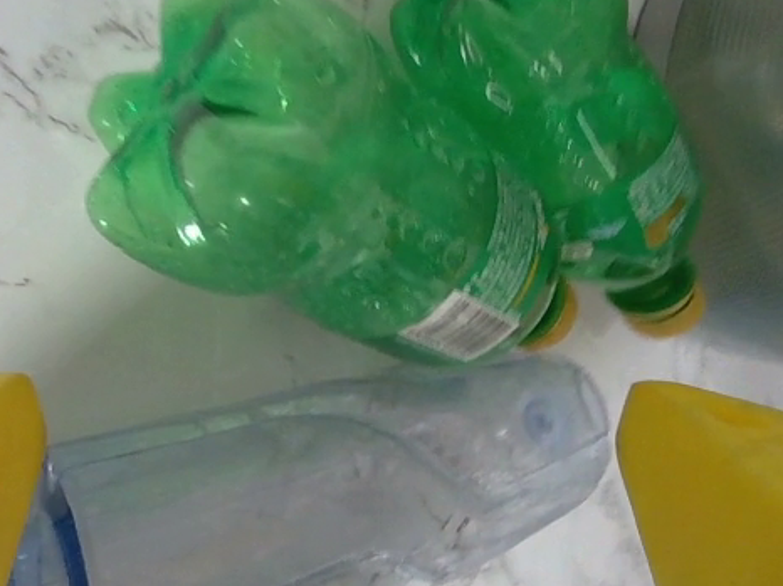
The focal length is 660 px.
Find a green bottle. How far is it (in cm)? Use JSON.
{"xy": [283, 167], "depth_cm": 11.1}
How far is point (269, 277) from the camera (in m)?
0.122
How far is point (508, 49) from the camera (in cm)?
16.3
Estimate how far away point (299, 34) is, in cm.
11.2
